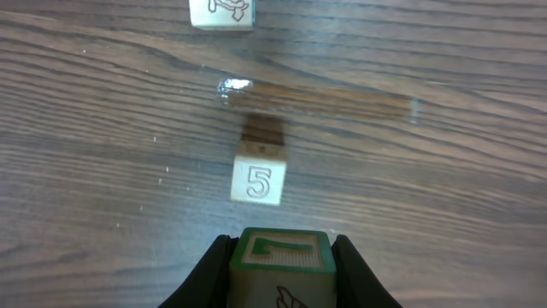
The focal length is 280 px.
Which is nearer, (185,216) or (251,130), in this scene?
(251,130)

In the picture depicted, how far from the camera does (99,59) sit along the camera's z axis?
167 millimetres

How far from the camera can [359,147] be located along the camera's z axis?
190 mm

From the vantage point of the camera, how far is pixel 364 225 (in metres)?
0.211

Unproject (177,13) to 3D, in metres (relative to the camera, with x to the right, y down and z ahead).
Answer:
(-0.056, -0.082, 0.160)

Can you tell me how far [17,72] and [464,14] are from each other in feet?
0.893

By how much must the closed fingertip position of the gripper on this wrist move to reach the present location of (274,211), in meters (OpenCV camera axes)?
(0.001, 0.008, 0.110)

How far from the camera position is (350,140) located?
0.188 meters

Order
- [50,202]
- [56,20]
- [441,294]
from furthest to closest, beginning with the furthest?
1. [441,294]
2. [50,202]
3. [56,20]

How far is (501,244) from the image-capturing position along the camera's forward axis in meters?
0.220

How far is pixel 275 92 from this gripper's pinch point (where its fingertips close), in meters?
0.109

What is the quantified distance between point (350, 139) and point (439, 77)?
67 millimetres

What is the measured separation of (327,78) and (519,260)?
0.725ft

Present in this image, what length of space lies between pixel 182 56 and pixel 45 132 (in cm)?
10.6

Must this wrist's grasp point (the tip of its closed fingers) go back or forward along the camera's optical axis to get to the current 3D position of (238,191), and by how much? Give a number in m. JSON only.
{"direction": "forward", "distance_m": 0.071}

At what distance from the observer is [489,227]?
0.214 metres

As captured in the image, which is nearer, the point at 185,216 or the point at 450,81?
the point at 450,81

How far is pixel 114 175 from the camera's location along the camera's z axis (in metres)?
0.193

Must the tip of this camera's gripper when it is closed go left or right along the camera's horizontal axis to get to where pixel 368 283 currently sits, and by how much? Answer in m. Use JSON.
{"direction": "right", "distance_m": 0.023}

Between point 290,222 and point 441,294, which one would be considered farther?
point 441,294

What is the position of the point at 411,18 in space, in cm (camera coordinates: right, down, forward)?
(8.1, -8.1, 16.3)

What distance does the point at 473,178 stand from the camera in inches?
7.86

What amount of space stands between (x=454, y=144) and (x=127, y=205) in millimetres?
235

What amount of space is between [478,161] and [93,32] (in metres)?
0.264

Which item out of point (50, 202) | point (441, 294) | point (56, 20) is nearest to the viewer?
point (56, 20)

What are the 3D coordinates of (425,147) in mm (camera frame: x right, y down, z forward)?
(104, -5, 191)

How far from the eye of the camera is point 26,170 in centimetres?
19.0
